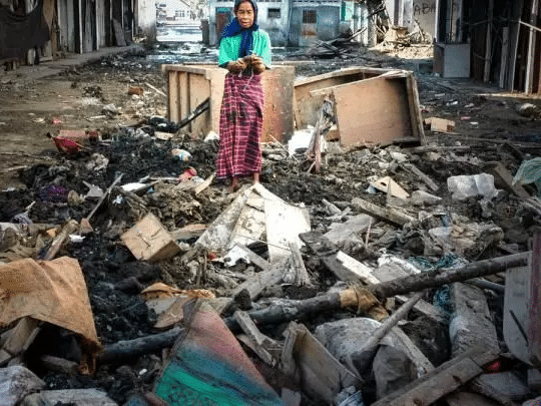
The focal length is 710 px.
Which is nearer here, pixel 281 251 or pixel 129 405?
pixel 129 405

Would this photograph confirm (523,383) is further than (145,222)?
No

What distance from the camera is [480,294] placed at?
4.27 m

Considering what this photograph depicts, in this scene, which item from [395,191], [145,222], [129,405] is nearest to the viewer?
[129,405]

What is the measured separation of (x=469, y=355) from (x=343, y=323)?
71 centimetres

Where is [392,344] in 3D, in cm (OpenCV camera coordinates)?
(58, 68, 342)

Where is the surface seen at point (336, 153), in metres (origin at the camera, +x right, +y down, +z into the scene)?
(0.80, -0.60, 8.69)

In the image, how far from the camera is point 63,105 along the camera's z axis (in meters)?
14.0

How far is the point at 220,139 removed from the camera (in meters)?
6.93

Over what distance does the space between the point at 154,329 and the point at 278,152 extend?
16.5ft

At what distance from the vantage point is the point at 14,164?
28.2 ft

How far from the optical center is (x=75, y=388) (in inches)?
125

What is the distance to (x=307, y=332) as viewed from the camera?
10.8ft

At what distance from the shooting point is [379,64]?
24.7m

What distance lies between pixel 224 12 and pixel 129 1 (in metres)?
5.16

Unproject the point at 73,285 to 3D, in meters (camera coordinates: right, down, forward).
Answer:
(-1.03, 0.43, 3.65)

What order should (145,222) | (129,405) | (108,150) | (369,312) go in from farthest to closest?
(108,150)
(145,222)
(369,312)
(129,405)

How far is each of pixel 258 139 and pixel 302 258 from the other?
6.98ft

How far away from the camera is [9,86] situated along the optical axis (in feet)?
53.5

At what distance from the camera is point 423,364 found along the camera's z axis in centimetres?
345

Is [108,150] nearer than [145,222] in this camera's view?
No

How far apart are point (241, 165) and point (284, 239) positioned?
161 cm

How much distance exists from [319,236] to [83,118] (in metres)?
8.05
